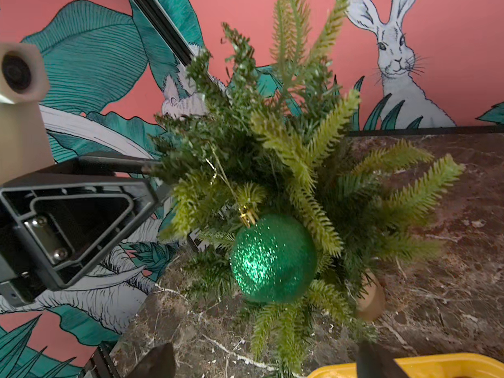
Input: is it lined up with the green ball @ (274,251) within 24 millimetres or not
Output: yep
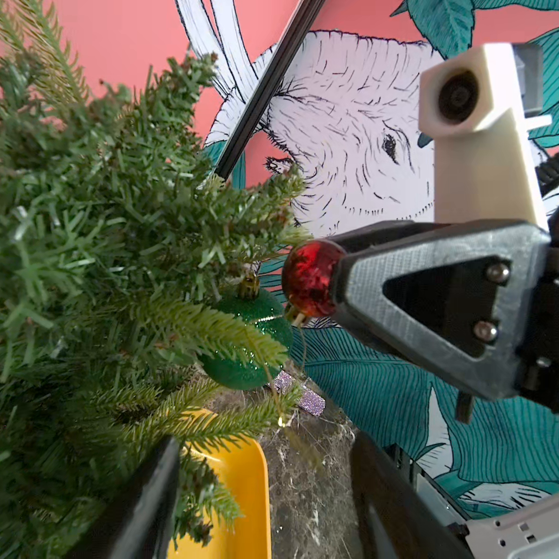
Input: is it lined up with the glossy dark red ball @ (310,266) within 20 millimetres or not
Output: nope
